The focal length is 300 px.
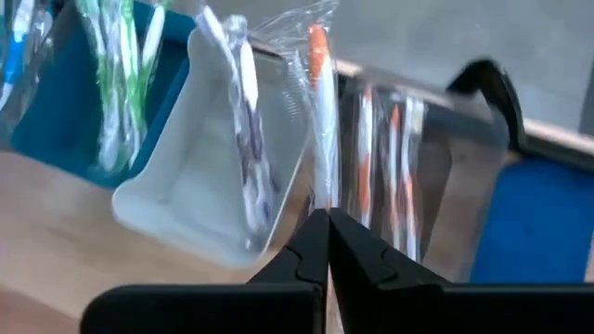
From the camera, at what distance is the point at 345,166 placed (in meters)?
0.294

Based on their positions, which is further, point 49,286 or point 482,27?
point 482,27

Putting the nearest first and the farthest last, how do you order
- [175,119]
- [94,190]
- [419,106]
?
[419,106] < [175,119] < [94,190]

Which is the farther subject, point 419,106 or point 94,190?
point 94,190

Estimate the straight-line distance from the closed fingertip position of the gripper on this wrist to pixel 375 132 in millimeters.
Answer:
176

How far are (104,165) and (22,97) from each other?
0.313 feet

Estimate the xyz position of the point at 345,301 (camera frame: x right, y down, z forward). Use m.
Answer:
(0.011, 0.036, 0.079)

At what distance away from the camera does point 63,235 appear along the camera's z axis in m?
0.323

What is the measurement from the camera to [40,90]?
28.9 cm

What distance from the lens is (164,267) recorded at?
1.017 ft

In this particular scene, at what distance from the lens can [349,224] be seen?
0.290 feet

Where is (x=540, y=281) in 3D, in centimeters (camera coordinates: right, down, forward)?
(22.4, 10.8, 27.9)

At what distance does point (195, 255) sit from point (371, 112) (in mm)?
227

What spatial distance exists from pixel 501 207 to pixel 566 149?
0.271ft

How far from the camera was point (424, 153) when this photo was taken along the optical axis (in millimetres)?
314

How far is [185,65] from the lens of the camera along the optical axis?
29.0 centimetres

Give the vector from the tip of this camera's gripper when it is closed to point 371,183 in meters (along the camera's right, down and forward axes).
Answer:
(0.052, -0.003, 0.165)

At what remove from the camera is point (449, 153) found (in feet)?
1.020

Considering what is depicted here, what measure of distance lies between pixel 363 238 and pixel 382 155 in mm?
204

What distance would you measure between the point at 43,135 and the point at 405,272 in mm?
374

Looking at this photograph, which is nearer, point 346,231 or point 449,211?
point 346,231

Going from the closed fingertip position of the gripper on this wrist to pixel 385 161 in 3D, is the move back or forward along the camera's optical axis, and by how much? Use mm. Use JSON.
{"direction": "forward", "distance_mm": 163}

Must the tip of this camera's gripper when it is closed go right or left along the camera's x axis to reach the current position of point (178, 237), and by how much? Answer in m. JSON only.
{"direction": "left", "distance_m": 0.119}

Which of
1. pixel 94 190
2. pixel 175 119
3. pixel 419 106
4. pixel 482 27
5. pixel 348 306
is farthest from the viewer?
pixel 482 27

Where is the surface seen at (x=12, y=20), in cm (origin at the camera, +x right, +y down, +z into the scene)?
(-32.1, -16.1, 33.0)

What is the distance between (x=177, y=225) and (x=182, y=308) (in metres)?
0.292

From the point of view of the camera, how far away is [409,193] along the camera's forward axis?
27.5cm
